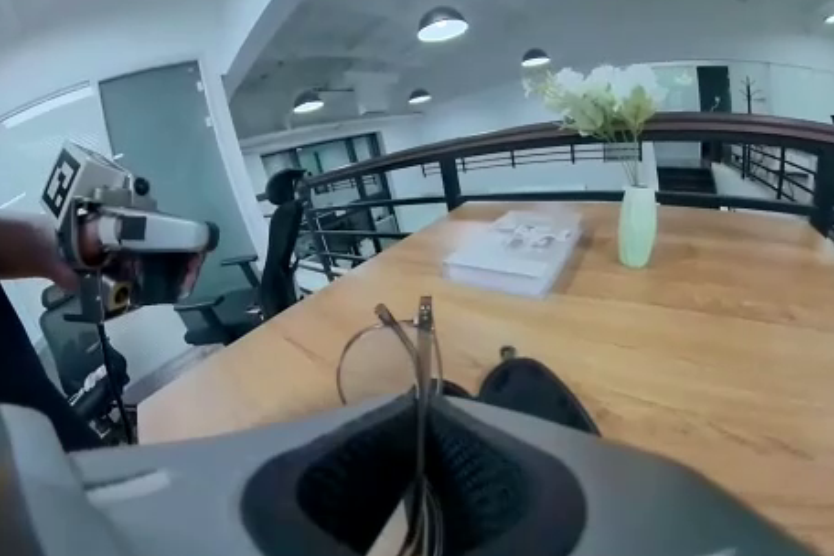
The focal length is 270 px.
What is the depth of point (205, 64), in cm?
177.5
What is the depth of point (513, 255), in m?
0.43
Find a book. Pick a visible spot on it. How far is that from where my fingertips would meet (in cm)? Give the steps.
Where the fingertips would meet: at (404, 391), depth ~ 10.7 cm
Book: at (520, 256), depth ~ 42.3 cm
Forward = object depth - fingertip depth = 42.3 - 10.7 = 31.6 cm
Right of the fingertips ~ 16.3 cm
Down from the fingertips ~ -6.0 cm
Total distance = sqrt(forward**2 + right**2 + down**2) = sqrt(31.6**2 + 16.3**2 + (-6.0)**2) = 36.1 cm
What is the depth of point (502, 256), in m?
0.44
